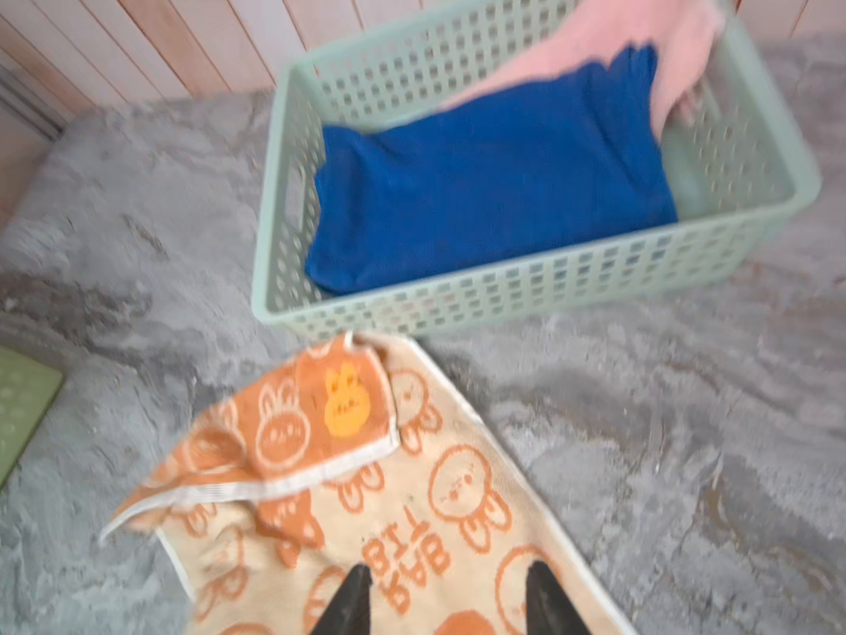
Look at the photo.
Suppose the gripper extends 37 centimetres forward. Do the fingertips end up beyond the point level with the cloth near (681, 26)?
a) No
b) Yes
b
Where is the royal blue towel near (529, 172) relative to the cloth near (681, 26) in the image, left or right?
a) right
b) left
b
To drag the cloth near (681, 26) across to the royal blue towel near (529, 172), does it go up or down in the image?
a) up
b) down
b
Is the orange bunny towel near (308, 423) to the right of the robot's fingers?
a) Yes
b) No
b
